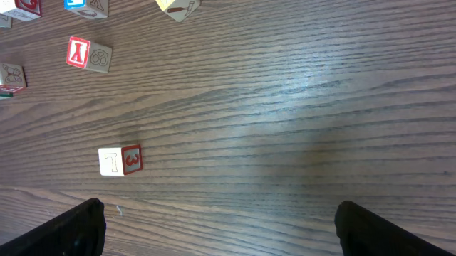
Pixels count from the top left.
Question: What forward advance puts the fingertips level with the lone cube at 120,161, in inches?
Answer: 5.0 inches.

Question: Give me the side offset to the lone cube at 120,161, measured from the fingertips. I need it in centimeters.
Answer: 10.9 centimeters left.

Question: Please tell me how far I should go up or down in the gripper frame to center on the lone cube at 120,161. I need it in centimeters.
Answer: 5.8 centimeters down.

